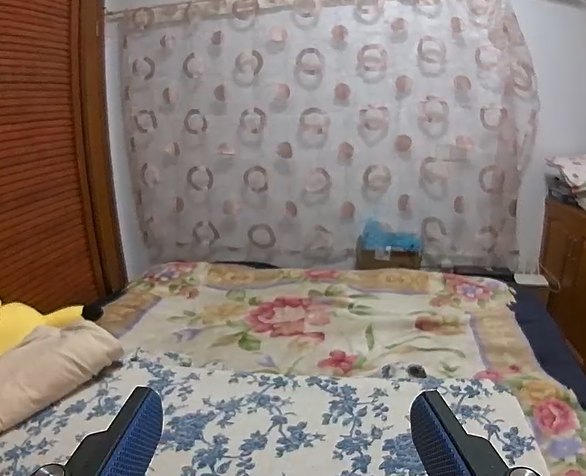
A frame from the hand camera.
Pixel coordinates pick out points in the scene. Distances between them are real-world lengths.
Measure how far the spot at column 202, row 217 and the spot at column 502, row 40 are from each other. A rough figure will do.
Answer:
2.0 metres
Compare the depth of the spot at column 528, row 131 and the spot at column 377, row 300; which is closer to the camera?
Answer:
the spot at column 377, row 300
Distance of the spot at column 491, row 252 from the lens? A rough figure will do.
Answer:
2.1 metres
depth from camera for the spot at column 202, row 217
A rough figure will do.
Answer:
2.3 metres
